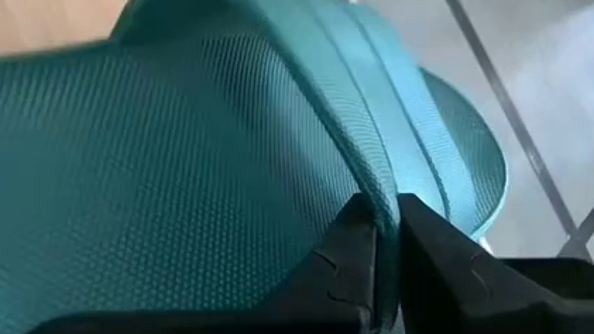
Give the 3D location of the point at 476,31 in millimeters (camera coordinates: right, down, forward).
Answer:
(706, -533, 1708)

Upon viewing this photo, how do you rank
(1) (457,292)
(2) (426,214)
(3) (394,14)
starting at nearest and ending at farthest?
(1) (457,292)
(2) (426,214)
(3) (394,14)

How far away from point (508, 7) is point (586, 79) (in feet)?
1.906

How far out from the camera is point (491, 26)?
1768 millimetres

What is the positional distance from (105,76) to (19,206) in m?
0.043

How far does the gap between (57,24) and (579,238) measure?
6.827 feet

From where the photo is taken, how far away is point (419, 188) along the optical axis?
4.17 inches

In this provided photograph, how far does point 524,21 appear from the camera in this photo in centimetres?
188.1

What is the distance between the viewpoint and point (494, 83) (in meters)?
1.717

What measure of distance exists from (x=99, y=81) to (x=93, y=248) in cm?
5.0

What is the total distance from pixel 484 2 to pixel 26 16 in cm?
193.5

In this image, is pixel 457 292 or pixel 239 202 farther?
pixel 239 202

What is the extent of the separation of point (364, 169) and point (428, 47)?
1.612 metres

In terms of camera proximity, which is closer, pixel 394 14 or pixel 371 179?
pixel 371 179

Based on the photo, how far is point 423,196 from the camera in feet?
0.348

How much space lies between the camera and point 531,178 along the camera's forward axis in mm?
1716

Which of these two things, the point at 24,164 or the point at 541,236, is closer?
the point at 24,164

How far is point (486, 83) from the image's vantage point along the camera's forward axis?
1698 millimetres

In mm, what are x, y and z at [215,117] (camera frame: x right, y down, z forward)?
(-25, -15, 143)

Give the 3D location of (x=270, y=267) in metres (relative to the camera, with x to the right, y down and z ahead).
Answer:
(-0.007, 0.027, 0.128)

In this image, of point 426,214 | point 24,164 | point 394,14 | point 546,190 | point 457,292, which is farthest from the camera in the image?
point 546,190

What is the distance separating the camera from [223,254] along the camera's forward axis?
0.130 meters

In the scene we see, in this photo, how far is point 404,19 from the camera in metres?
1.540
